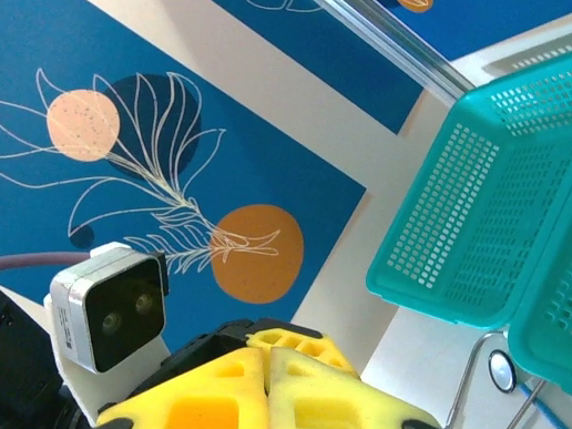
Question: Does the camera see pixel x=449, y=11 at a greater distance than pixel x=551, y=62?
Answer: Yes.

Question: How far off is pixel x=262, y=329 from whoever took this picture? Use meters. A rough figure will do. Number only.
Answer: 0.23

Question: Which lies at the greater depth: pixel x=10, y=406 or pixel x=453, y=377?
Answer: pixel x=453, y=377

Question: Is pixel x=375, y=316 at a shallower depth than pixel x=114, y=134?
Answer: No.

